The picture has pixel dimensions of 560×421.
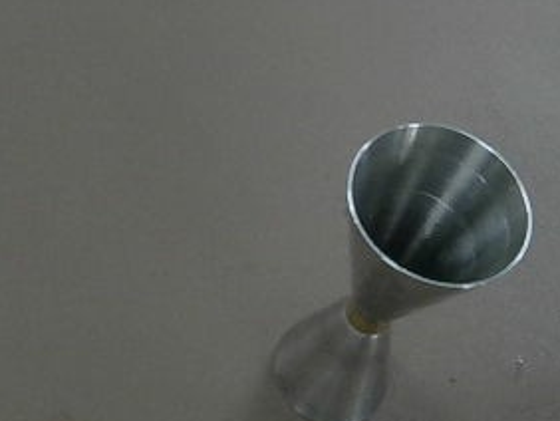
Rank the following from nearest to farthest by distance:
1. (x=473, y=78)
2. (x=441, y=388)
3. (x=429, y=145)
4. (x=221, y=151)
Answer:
(x=429, y=145)
(x=441, y=388)
(x=221, y=151)
(x=473, y=78)

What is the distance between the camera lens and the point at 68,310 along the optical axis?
323mm

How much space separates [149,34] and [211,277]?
0.12 m

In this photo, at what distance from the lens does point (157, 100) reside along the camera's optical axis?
37.3 centimetres

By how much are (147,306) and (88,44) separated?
120 millimetres

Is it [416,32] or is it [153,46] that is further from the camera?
[416,32]

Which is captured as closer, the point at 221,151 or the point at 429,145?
the point at 429,145

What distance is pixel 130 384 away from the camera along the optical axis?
31.4 centimetres

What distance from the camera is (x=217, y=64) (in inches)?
15.25

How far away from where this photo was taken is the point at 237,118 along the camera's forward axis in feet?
1.23

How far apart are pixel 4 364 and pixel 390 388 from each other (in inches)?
5.17

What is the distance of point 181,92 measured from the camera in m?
0.38

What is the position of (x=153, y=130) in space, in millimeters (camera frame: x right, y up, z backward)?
(-50, 32, -366)

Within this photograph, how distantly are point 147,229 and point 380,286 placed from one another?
0.13 m

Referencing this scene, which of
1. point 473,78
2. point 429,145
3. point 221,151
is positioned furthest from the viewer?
point 473,78

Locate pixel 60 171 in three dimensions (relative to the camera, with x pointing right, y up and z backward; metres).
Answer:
(-0.082, 0.015, -0.350)

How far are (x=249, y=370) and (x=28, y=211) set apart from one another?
0.10 m

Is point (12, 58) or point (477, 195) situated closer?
point (477, 195)

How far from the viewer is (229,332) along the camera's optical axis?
0.33 meters

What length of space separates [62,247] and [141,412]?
2.64 inches

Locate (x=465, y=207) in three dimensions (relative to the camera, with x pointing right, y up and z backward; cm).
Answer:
(5.0, 0.1, -24.6)

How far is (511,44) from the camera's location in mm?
422

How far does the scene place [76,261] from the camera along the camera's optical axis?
33.3cm
